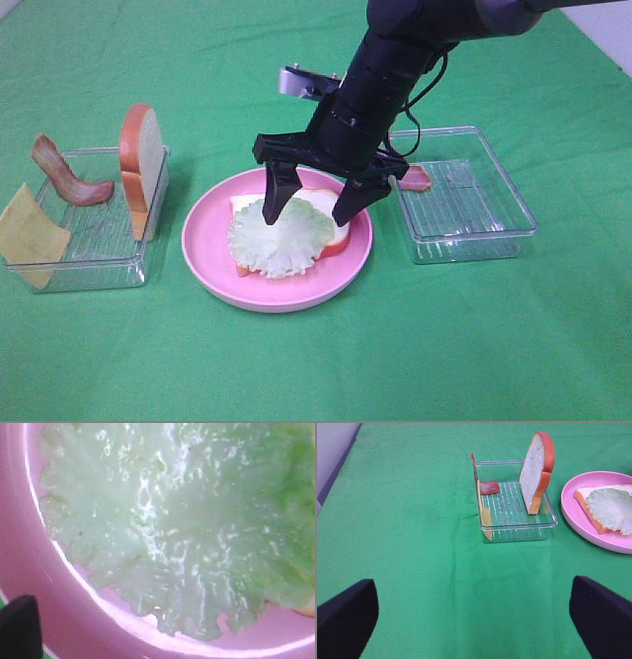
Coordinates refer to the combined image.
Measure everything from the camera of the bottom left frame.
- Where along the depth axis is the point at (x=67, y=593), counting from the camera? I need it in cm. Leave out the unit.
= 21.3
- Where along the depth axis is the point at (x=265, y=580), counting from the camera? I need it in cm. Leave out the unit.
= 15.2
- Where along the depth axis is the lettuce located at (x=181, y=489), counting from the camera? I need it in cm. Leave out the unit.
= 15.2
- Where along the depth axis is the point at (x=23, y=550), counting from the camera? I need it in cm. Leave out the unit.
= 21.1
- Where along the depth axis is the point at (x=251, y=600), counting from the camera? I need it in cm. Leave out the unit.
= 15.8
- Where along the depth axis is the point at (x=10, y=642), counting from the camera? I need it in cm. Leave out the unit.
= 10.3
